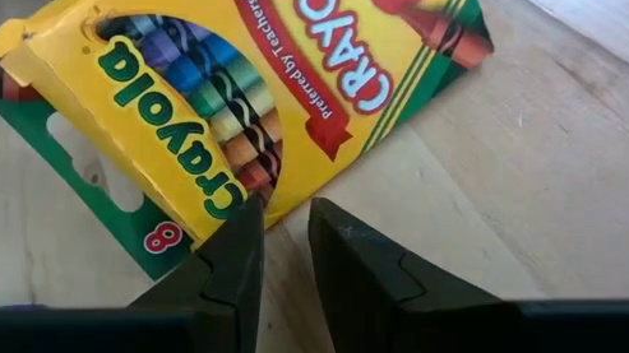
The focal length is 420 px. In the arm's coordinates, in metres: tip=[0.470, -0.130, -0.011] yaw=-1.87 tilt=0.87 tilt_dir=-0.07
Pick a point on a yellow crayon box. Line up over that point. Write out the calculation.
Yellow crayon box: pixel (258, 40)
Going straight down, the gripper lands at: (295, 222)
Offset right in the picture ≈ 0.000 m
Offset up in the picture ≈ 0.030 m
Picture right, in the arm's axes = (cos(yaw), sin(yaw)) = (cos(-1.87), sin(-1.87)) = (-0.295, -0.956)
Picture up, in the arm's axes = (-sin(yaw), cos(yaw)) = (0.956, -0.295)
Move = offset right * picture right + offset up * picture up = 0.000 * (-0.295, -0.956) + 0.030 * (0.956, -0.295) = (0.029, -0.009) m
Target = tip + move = (0.470, -0.130) + (0.029, -0.009) = (0.499, -0.139) m
Distance to move = sqrt(0.029^2 + (-0.009)^2) = 0.030 m
Lined up before moving (within 0.02 m)? 0.030 >= 0.02, so no
